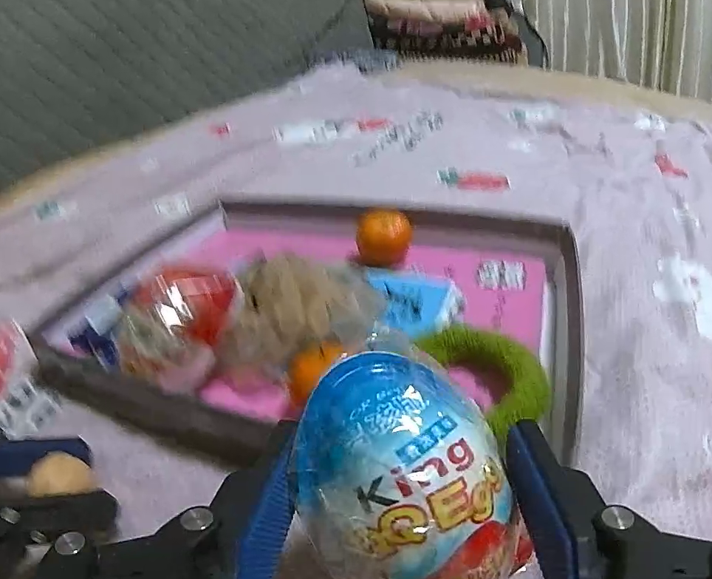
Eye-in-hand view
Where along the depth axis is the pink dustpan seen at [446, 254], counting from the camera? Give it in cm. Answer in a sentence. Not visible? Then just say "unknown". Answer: unknown
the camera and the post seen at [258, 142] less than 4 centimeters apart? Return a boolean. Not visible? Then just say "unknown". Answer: unknown
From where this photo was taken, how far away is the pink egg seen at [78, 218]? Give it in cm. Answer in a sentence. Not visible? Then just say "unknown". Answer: unknown
